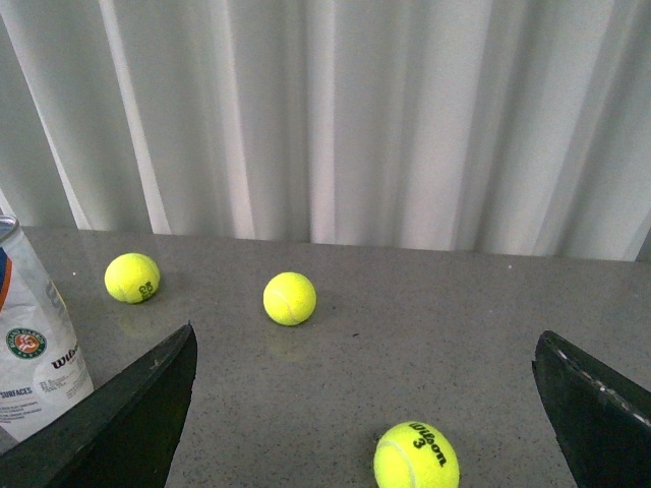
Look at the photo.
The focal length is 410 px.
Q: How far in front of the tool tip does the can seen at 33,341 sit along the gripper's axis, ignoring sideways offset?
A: roughly 5.9in
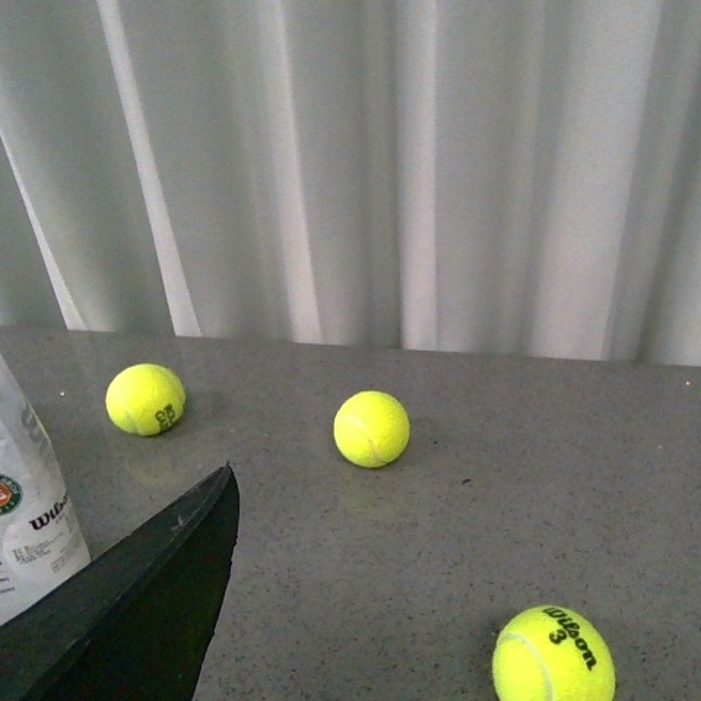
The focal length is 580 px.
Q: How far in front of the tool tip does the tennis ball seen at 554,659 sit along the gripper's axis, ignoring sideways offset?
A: roughly 4.3in
